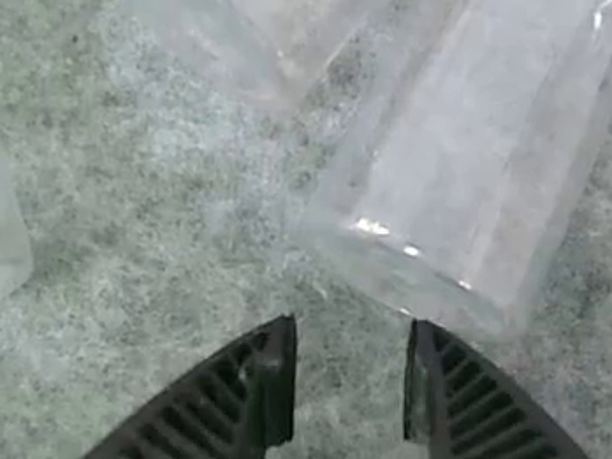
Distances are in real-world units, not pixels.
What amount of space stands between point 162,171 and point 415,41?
0.059 metres

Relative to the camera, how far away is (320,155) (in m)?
0.160

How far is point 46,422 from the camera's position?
14.7 centimetres

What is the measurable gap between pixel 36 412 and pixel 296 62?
0.270ft

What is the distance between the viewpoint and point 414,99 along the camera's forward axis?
0.528 ft

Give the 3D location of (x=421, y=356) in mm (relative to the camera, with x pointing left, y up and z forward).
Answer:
(-18, -19, 121)

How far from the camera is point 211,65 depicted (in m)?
0.163

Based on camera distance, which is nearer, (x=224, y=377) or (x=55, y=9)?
(x=224, y=377)

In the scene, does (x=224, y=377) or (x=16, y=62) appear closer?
(x=224, y=377)

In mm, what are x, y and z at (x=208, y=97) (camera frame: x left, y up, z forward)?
(19, 26, 161)

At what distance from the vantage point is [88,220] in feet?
0.508

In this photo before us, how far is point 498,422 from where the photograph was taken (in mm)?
106

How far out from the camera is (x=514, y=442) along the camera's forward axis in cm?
10.2

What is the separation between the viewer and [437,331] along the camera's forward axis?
126mm

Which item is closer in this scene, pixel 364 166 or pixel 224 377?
pixel 224 377

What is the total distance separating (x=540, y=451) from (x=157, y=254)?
0.273 ft

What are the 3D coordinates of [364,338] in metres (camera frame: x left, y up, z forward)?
(-0.011, -0.021, 0.153)

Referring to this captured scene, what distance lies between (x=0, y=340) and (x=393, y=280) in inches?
2.86

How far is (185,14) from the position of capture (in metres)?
0.164

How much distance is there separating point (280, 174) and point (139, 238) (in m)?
0.030

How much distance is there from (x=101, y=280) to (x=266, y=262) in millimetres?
31
